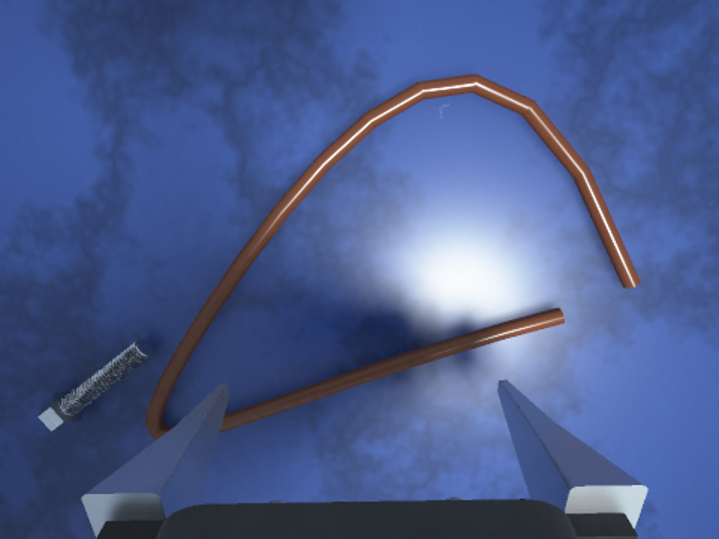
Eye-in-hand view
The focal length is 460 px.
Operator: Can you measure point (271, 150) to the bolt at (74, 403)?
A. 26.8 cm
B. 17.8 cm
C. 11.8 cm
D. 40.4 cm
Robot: C
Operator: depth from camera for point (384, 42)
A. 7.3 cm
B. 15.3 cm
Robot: B
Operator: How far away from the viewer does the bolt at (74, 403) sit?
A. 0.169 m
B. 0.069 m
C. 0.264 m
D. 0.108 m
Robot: A
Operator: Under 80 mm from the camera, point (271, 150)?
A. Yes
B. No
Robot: B
